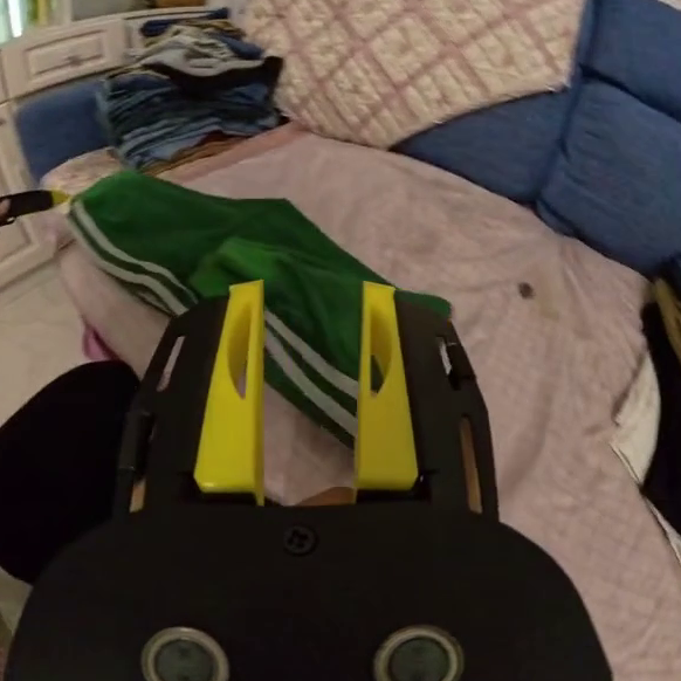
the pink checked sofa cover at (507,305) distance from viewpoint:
0.463m.
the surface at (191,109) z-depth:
0.676m.
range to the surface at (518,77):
0.496m.
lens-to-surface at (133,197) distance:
0.481m.
